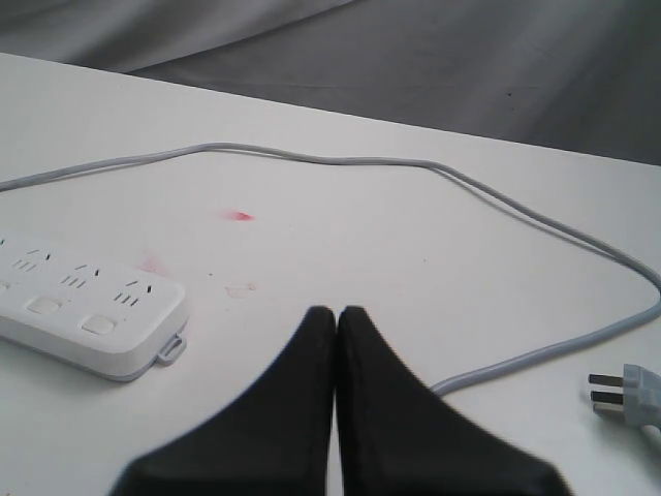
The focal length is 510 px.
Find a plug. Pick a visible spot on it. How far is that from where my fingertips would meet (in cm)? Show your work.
Where the fingertips would meet: pixel (335, 371), depth ≈ 12.0 cm
Plug: pixel (627, 393), depth ≈ 28.9 cm
Forward = object depth − fingertip depth = 28.9 − 12.0 = 16.9 cm
Right of the fingertips ≈ 16.6 cm
Down from the fingertips ≈ 5.9 cm
Total distance = √(forward² + right² + down²) = √(16.9² + 16.6² + 5.9²) = 24.4 cm
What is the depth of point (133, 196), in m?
0.501
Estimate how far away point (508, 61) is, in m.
1.063
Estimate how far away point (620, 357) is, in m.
0.360
